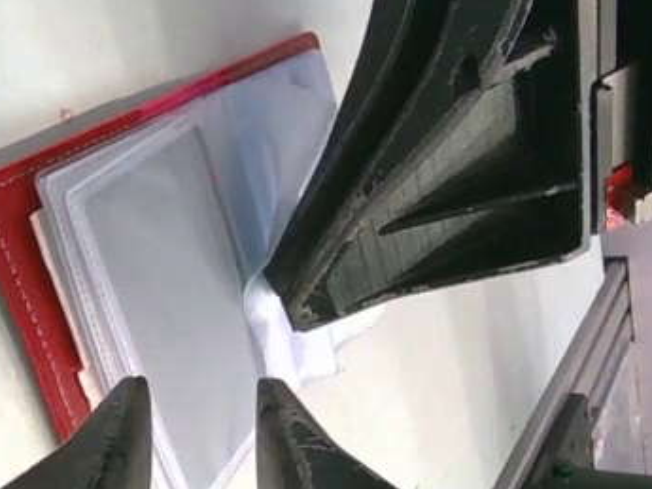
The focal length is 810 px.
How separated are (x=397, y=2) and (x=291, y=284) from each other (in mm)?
77

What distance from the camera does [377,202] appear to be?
20.7 cm

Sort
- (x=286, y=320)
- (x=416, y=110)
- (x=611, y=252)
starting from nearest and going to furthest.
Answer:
(x=416, y=110) → (x=286, y=320) → (x=611, y=252)

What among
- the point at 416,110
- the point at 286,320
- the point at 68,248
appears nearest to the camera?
the point at 68,248

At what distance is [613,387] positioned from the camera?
2.218 feet

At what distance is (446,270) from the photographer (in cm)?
22.9

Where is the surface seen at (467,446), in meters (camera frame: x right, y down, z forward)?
(0.069, 0.101, 0.410)

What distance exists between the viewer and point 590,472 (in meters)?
0.492

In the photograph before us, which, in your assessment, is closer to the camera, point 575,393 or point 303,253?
point 303,253

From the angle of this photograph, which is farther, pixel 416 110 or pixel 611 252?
pixel 611 252

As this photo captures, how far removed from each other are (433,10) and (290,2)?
0.276ft

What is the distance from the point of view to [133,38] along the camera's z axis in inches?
8.30

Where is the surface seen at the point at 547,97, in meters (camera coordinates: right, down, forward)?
(0.051, -0.035, 0.205)

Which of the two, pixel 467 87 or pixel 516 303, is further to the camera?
pixel 516 303

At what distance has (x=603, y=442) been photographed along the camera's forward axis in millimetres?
635

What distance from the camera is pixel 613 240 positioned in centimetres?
75.4

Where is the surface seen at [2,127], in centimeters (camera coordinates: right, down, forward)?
(-7.1, -2.6, 17.2)

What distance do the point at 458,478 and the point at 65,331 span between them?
268 mm

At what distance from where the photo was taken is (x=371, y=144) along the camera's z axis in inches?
8.77

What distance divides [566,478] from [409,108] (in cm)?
35.4

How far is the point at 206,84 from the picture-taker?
0.232m

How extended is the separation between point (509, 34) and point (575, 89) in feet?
0.084

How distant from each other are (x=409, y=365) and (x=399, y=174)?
166 millimetres
